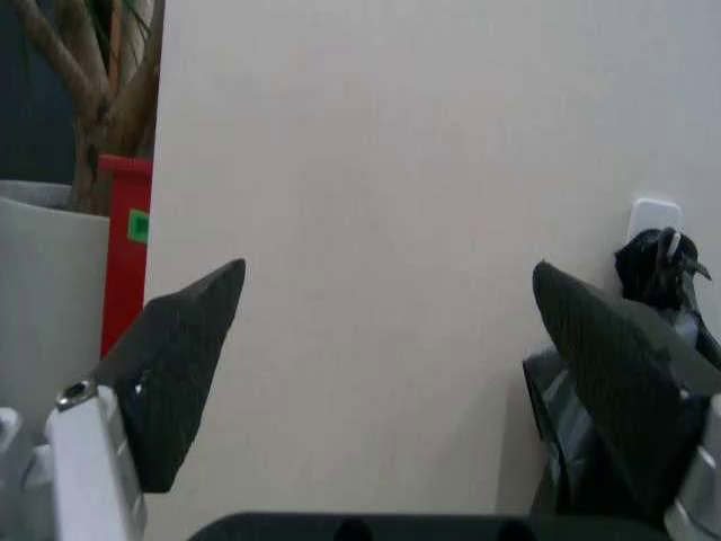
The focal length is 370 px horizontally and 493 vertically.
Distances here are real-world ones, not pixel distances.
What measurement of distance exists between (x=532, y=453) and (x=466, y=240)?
0.690ft

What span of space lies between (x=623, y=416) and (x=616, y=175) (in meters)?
0.410

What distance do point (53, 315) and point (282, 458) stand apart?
1.681ft

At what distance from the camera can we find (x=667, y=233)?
0.379 metres

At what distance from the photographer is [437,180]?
0.428 m

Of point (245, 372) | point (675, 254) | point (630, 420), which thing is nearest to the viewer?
point (630, 420)

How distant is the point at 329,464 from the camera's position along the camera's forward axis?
1.537ft

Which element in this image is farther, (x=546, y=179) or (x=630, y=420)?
(x=546, y=179)

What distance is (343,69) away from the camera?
426mm

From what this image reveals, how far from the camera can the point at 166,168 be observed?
0.455 metres

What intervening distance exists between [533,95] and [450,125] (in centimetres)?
9.5

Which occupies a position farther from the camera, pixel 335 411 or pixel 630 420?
pixel 335 411

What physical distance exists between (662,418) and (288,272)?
0.406m

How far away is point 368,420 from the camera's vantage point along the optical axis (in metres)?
0.459

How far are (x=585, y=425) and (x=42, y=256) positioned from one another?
84.5 cm

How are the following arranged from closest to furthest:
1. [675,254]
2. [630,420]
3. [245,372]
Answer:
[630,420]
[675,254]
[245,372]

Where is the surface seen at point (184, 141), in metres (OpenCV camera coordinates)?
(-0.216, -0.124, 0.450)

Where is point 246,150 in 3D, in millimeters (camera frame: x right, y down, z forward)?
(-137, -113, 444)

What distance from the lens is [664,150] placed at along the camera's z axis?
1.319 ft

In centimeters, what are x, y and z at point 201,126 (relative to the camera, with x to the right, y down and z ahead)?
(-19.3, -13.6, 44.7)

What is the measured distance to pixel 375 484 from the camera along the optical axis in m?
0.464

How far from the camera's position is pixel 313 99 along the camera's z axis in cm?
43.2

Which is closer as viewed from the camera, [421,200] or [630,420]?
[630,420]
